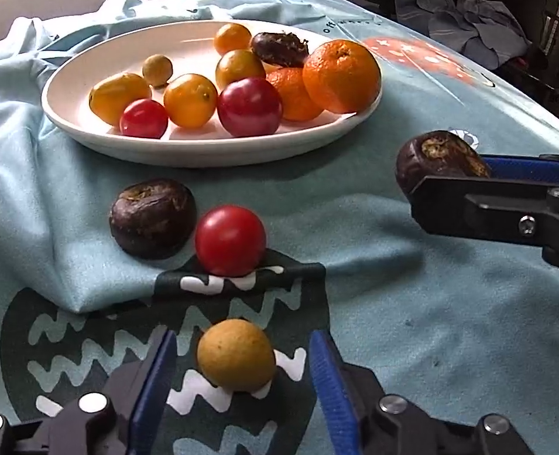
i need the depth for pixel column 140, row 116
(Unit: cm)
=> 19.1
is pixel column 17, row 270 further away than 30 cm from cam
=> No
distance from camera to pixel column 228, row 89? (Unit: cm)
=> 19.9
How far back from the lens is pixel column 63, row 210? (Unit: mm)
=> 168
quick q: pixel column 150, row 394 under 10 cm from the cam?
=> Yes
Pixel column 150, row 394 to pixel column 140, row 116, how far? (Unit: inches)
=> 6.4
